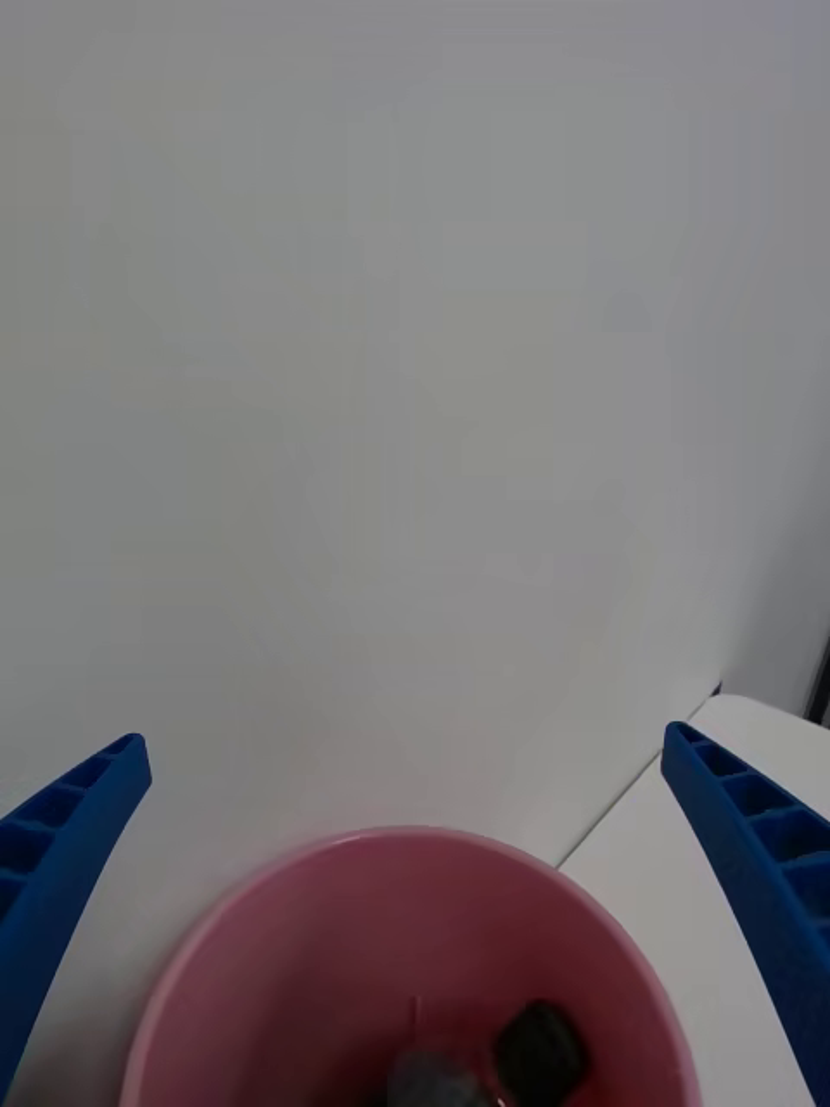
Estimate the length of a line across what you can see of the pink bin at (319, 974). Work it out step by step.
Actual span ≈ 15.8 cm
Edge pixels: (168, 967), (649, 967)
Span in the image = 649 - 168 = 481 px
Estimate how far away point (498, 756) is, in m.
0.380
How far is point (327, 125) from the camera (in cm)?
18.1
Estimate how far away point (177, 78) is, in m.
0.150
